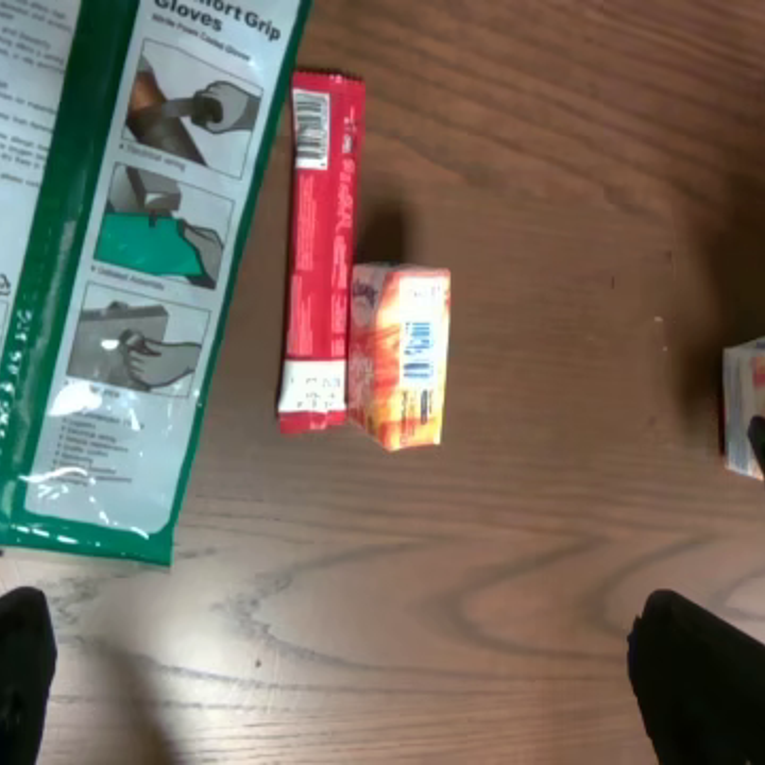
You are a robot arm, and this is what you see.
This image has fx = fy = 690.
Straight-line distance, gripper fingertips to the green packet @ <56, 258>?
Around 0.22 m
